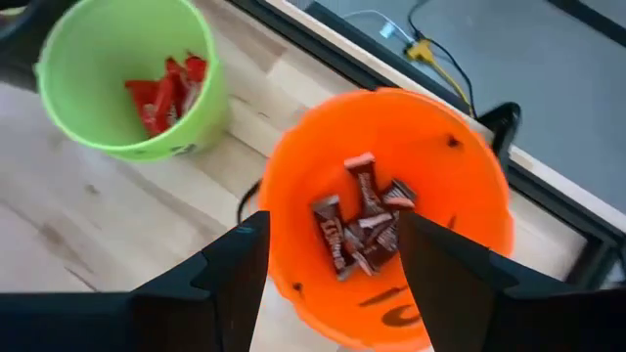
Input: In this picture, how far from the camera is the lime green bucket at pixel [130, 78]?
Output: The depth of the lime green bucket at pixel [130, 78] is 34.9 cm.
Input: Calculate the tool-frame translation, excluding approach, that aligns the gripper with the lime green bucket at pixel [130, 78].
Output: Aiming the tool tip at the lime green bucket at pixel [130, 78] without moving forward requires 21.1 cm left and 3.2 cm up.
